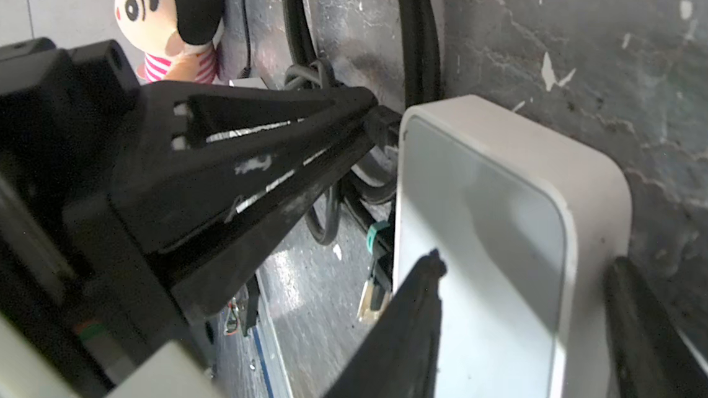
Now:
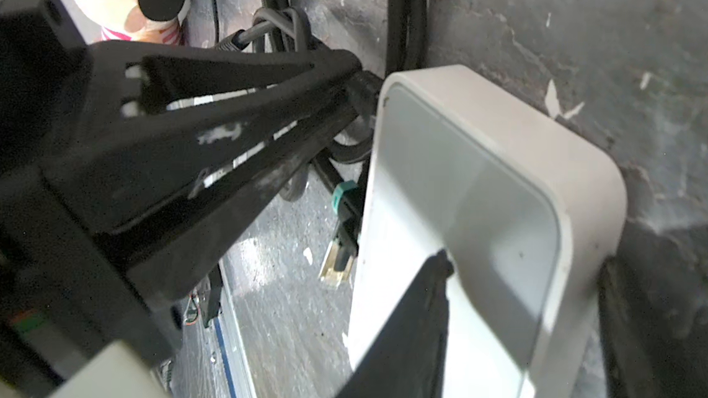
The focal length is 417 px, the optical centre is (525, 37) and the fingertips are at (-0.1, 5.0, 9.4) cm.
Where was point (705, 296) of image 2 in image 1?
[689, 232]
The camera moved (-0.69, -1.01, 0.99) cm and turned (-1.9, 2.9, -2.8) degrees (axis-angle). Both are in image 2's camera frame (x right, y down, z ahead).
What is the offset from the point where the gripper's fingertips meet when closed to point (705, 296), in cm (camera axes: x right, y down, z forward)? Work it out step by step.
In image 1: (689, 232)
Lens distortion: small
Corrected for the turn = (689, 232) rotated by (1.9, -2.9, 2.8) degrees = (654, 219)
Shift in y = 219 − 296 = -77 px
Pixels from centre = 219 − 37 = 182 px
Depth = (focal length × move down − pixels from centre × move ahead) ÷ shift = (417 × (-1.01) − 182 × 0.99) ÷ (-77) = (-421.17 − 180.18) ÷ (-77) = -601.35 ÷ (-77) = 7.8 cm
Right of the camera ≈ 3.4 cm
Down from the camera ≈ 4.6 cm
From the fingertips = (right, down, depth) − fingertips = (3.4, 4.6, 7.8) − (-0.1, 5.0, 9.4) = (3.5, -0.4, -1.6) cm
Between the fingers? maybe
